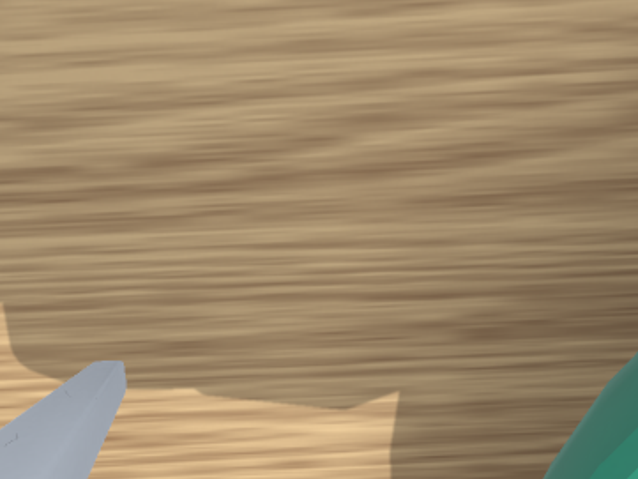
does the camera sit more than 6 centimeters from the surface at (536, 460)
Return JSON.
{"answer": true}
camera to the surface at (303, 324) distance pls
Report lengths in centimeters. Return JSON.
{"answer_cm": 12.7}
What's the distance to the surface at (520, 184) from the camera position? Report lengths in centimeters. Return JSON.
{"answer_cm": 11.6}
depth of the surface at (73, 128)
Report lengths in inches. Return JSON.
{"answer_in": 4.6}
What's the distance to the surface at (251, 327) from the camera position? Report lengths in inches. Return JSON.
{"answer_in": 5.0}
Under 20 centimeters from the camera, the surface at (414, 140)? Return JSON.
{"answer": true}
